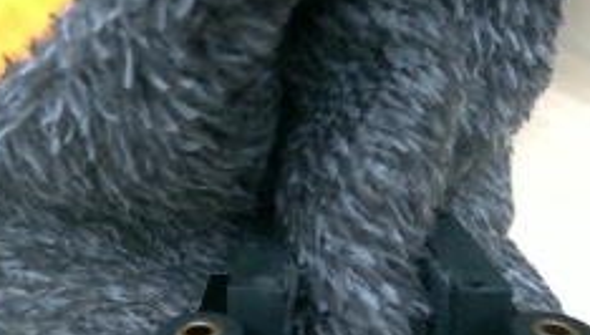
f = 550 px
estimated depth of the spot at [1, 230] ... 8.7 centimetres.
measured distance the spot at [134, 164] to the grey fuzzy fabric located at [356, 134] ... 3.3 centimetres.
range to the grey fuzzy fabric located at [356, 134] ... 8.1 centimetres.
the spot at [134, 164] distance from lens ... 8.1 centimetres.
